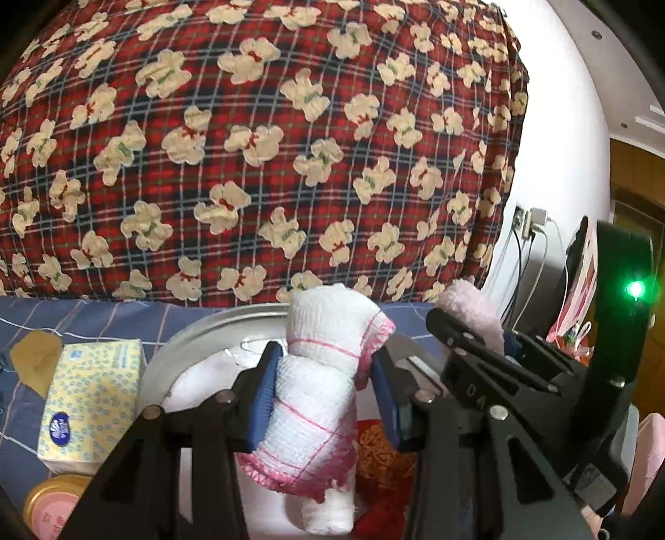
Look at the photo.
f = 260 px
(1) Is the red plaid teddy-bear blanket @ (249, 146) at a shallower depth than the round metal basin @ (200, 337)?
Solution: no
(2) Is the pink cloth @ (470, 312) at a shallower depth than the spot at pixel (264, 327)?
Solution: yes
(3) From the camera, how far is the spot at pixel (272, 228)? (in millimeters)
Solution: 357mm
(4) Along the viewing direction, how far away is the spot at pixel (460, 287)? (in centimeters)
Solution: 17.1cm
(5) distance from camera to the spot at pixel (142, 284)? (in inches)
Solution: 12.1in
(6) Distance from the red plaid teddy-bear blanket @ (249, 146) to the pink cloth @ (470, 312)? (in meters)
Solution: 0.307m
